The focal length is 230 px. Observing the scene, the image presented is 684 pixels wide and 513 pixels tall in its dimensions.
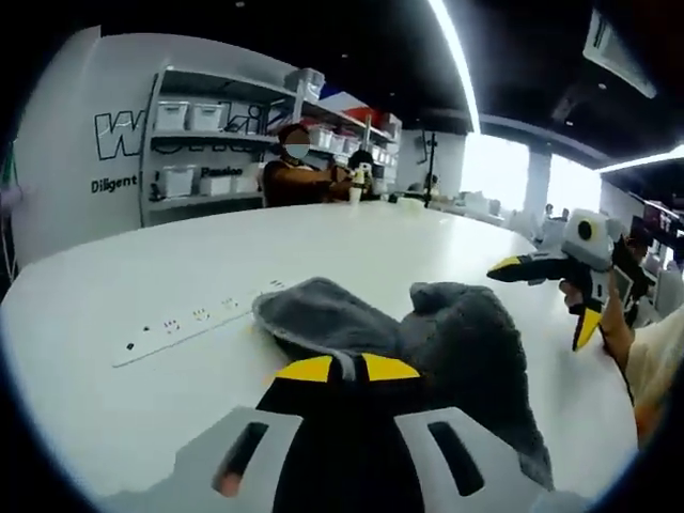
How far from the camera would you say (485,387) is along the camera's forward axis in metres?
0.086

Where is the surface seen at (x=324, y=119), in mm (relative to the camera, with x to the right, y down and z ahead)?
(-333, -2114, 3033)

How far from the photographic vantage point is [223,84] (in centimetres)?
146.6

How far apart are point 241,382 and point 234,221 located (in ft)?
2.059

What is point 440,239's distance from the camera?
718 mm

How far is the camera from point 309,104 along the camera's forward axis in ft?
7.384

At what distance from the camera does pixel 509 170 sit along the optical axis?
4278 mm

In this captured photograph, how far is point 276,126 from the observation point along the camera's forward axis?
2.562 metres

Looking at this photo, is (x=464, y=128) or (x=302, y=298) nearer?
(x=302, y=298)

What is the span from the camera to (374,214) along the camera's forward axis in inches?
42.15

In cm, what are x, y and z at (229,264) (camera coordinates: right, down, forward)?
(-20.9, 1.5, 36.8)

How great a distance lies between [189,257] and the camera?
1.219 feet

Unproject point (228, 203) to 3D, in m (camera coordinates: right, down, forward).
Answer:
(-1.366, -0.609, 2.327)

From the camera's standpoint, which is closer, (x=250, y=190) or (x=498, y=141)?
(x=250, y=190)

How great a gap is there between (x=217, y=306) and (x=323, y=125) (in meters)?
3.749

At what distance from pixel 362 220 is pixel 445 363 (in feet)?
2.617

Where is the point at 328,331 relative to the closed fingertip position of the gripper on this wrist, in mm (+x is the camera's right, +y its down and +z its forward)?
(-13, 18, 71)

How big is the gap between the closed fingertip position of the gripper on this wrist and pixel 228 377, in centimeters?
11.7

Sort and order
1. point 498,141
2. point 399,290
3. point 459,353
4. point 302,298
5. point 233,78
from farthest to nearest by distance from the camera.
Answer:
1. point 498,141
2. point 233,78
3. point 399,290
4. point 302,298
5. point 459,353

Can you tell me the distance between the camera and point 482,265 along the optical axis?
0.513 m

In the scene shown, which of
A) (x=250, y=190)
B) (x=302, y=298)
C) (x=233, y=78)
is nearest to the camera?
(x=302, y=298)

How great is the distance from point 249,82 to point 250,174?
0.975 metres

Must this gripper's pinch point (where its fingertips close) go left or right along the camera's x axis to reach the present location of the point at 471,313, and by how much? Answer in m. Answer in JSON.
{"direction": "right", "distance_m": 0.071}

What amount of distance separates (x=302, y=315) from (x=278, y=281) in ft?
0.458

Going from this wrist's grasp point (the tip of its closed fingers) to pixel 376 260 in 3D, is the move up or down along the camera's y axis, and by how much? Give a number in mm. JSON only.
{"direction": "up", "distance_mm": 42}

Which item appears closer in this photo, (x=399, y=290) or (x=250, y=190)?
(x=399, y=290)

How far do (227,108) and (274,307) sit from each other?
2.770 metres
